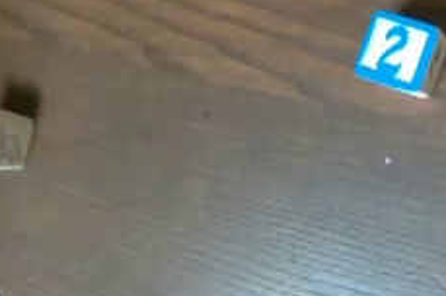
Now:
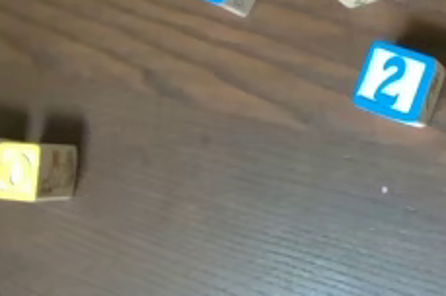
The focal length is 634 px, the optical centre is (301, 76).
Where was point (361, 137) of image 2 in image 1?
[363, 108]
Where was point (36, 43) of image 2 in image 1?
[36, 20]
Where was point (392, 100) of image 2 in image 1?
[395, 69]
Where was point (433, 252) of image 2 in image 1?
[436, 222]
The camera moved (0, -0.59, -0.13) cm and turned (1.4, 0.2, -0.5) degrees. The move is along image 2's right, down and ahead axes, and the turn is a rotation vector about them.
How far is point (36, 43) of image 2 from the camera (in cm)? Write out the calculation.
Match in image 1: (36, 20)
Lens distortion: small
Corrected for the turn = (36, 20) rotated by (-1.4, -0.2, 0.5) degrees = (34, 33)
Shift in y = 33 - 43 = -10 px
Pixels from centre = 33 - 76 = -43 px
Depth = (focal length * move down - pixels from centre * move ahead) / shift = (634 * (-0.59) - (-43) * (-0.13)) / (-10) = (-374.06 - 5.59) / (-10) = -379.65 / (-10) = 38.0 cm
